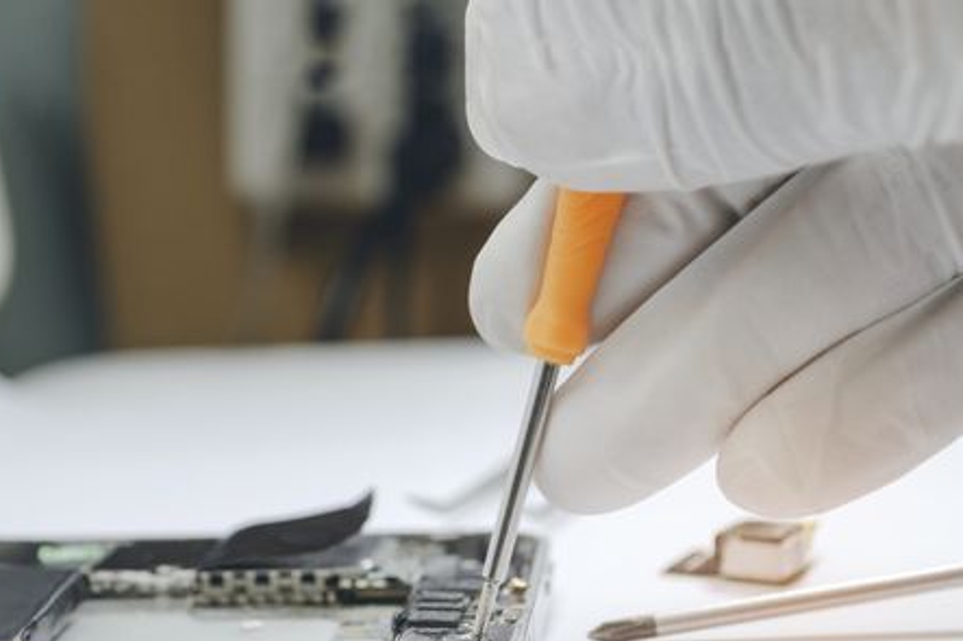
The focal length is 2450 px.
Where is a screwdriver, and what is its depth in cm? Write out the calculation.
Location: (551, 350)
Edges: (477, 637), (594, 194)
Size in the image = √((594 − 477)² + (637 − 194)²) = 458 px
Physical size ≈ 6.1 cm
Depth = focal length × physical size ÷ size in the image = 2450 × 6.1 ÷ 458 = 32.6 cm
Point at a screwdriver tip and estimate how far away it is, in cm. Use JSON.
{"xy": [624, 631], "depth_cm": 34.3}
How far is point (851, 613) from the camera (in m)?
0.35
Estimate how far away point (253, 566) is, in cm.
35.5
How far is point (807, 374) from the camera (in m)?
0.34
